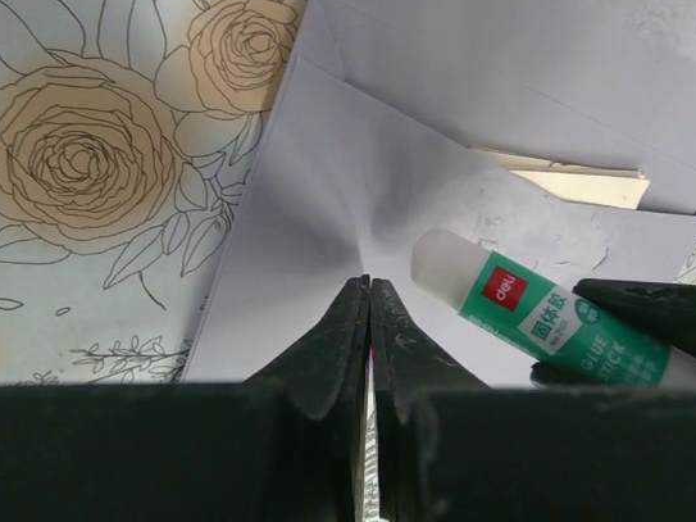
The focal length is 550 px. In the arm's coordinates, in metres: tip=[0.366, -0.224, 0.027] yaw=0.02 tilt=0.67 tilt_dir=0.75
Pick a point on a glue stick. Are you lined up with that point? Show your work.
Glue stick: at (546, 322)
Going straight down, the gripper lands at: (346, 266)
Offset right in the picture: about 0.027 m
Offset up in the picture: about 0.002 m
Picture right, in the arm's axes = (cos(yaw), sin(yaw)) = (cos(0.02), sin(0.02)) = (1.000, 0.020)
Picture up, in the arm's axes = (-sin(yaw), cos(yaw)) = (-0.020, 1.000)
Move = offset right * picture right + offset up * picture up = 0.027 * (1.000, 0.020) + 0.002 * (-0.020, 1.000) = (0.027, 0.003) m
Target = tip + move = (0.366, -0.224) + (0.027, 0.003) = (0.393, -0.221) m
Distance to move = sqrt(0.027^2 + 0.003^2) = 0.027 m
Lined up (within 0.02 m)? 0.027 >= 0.02, so no
